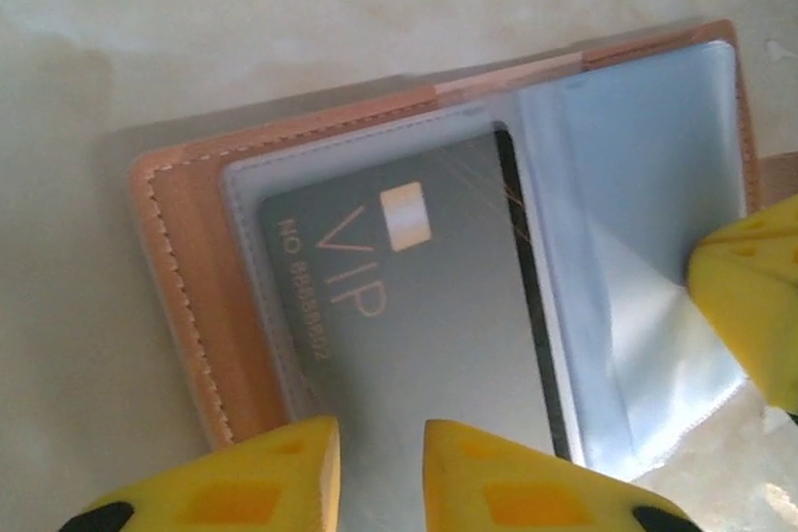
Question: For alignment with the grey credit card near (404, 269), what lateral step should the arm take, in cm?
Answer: 0.4 centimeters right

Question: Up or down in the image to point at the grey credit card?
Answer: Up

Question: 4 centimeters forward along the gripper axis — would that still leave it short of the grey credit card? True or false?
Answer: False

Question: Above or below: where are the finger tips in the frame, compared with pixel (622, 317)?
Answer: Below

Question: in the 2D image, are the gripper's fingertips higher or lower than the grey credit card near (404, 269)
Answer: Lower

